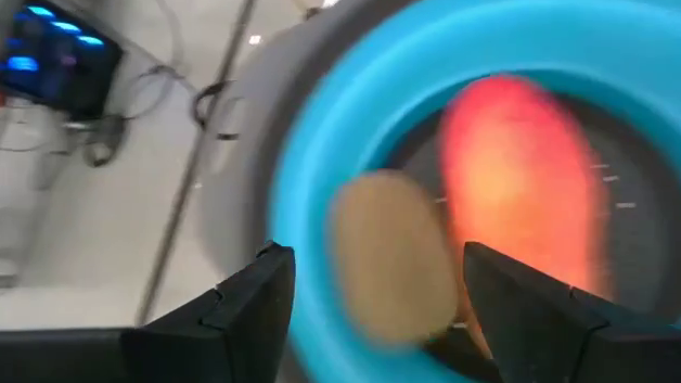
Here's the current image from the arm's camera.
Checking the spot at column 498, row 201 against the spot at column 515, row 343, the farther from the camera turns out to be the spot at column 498, row 201.
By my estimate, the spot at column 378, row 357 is 134 mm from the camera.
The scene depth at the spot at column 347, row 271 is 141 mm.
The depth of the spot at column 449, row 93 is 157 mm.
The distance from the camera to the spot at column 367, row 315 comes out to 136 mm.
